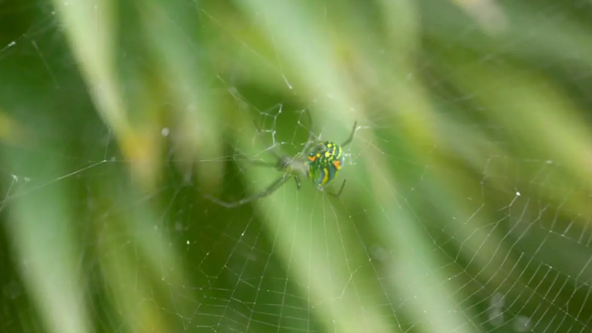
the spider located at (302, 166)_width: 1 cm
depth to the spider located at (302, 166): 7 cm
